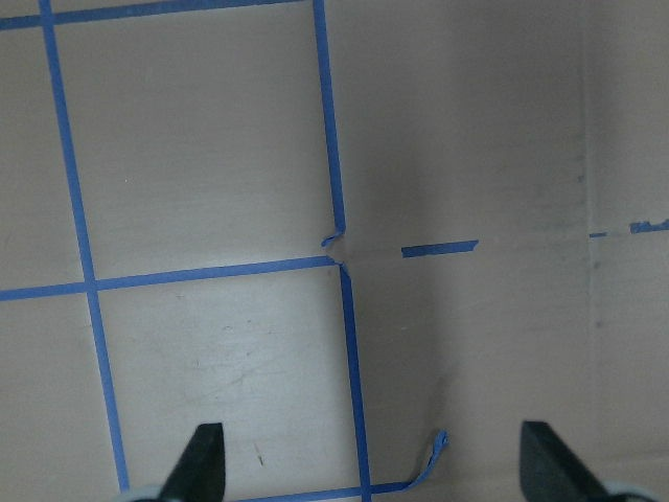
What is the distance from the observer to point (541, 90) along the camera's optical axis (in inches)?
17.82

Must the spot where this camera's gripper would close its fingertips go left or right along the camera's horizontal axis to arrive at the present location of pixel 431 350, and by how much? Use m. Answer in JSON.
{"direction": "right", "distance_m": 0.080}

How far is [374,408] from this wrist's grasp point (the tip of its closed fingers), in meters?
0.342

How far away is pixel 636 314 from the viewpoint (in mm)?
482

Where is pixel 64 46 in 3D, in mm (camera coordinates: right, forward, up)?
(-248, 434, 184)

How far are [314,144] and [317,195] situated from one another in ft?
0.153

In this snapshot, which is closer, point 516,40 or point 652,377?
point 516,40

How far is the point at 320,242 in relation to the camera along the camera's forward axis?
1.519 ft

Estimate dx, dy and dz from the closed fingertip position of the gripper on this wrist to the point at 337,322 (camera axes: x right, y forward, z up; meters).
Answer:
(-0.014, 0.313, -0.012)

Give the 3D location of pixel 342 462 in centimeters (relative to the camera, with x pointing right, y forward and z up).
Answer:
(0.3, 49.2, -21.6)

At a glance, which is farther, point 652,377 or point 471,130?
point 652,377

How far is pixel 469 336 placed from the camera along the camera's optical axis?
0.480 meters

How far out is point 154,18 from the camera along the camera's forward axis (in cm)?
43.3

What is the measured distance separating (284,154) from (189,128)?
0.297 ft

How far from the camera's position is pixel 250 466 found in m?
0.490

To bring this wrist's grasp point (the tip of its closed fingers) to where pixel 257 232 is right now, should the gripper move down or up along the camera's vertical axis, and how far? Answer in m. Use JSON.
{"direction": "up", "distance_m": 0.075}

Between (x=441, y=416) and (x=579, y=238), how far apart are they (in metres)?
0.223

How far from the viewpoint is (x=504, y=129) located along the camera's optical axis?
45.6cm

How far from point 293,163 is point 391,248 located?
0.404 feet

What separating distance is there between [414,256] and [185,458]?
36.7 centimetres

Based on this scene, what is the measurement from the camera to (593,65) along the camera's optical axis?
45.1 cm

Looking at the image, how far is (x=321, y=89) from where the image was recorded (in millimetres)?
445

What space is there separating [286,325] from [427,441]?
7.35 inches

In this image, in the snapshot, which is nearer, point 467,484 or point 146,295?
point 146,295

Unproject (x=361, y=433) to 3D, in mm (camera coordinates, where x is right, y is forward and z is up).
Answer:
(22, 489, -185)
